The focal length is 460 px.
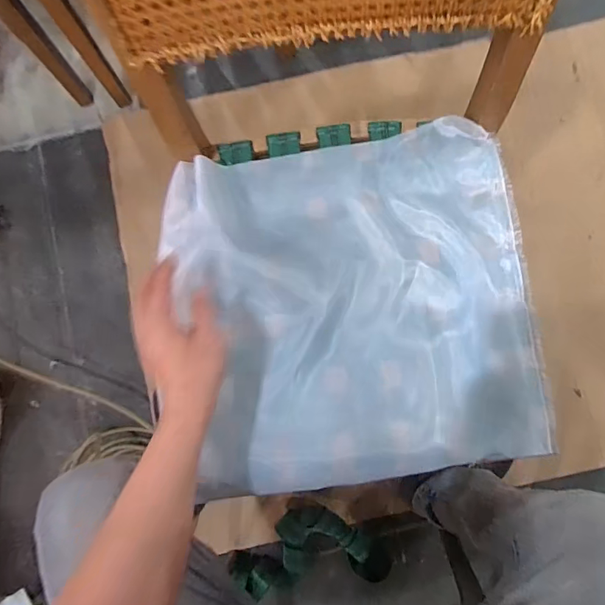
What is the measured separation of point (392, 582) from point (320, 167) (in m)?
0.851

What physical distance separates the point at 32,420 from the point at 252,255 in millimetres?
787

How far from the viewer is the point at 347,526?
0.899 meters

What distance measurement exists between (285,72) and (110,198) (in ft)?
1.672

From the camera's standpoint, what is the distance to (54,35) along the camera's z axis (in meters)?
1.003

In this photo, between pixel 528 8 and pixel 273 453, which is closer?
pixel 528 8

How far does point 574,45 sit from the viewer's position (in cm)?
104.3

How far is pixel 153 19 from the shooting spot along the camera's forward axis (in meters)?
0.435

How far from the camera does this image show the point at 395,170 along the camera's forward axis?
1.982 ft

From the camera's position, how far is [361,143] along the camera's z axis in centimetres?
61.9

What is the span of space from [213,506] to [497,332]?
0.694 m

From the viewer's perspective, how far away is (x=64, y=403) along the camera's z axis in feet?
3.575

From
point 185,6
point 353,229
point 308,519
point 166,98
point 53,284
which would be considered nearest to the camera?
point 185,6

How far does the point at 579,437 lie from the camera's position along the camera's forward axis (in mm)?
923

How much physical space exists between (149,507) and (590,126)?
1138 millimetres

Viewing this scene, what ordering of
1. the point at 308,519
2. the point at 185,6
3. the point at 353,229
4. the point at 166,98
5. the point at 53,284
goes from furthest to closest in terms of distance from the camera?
the point at 53,284
the point at 308,519
the point at 353,229
the point at 166,98
the point at 185,6

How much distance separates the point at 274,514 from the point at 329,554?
144 millimetres

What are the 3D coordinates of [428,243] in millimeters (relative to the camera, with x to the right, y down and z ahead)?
(165, -76, 580)

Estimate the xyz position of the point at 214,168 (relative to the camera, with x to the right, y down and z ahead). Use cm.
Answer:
(-11.3, -17.6, 61.7)

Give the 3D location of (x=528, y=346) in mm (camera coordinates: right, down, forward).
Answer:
(287, 56, 555)

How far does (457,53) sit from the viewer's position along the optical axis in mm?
1031

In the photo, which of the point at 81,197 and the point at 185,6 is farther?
the point at 81,197

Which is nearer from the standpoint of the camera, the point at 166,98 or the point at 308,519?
the point at 166,98
